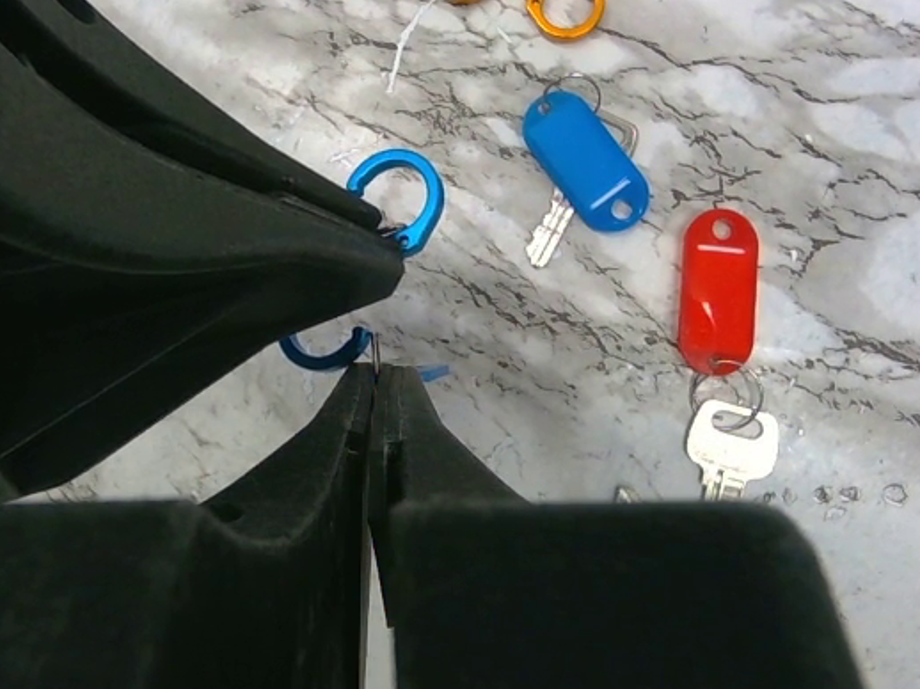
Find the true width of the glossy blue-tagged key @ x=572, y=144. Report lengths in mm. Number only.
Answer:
21
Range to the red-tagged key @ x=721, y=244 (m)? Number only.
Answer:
0.204
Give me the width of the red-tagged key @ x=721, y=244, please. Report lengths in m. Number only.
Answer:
0.021
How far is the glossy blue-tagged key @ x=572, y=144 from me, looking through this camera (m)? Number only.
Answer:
0.212
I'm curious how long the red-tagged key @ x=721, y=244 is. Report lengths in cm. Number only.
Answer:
4.8
